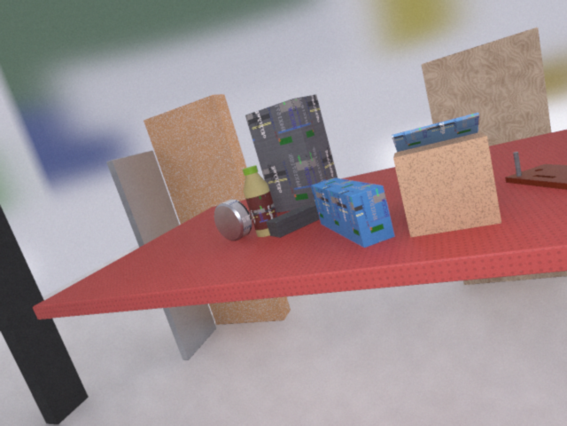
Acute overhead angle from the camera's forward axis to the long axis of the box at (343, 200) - 10°
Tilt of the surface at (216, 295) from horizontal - 90°
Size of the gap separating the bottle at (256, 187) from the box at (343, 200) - 9.4 centimetres
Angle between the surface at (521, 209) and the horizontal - 0°
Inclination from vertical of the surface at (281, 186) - 0°
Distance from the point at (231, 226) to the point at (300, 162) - 22.4 centimetres
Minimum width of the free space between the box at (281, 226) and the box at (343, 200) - 3.3 centimetres
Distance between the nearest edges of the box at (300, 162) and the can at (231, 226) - 15.4 centimetres
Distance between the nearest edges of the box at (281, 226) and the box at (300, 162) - 8.6 centimetres
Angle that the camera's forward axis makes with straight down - 78°
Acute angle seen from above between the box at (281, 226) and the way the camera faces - 61°
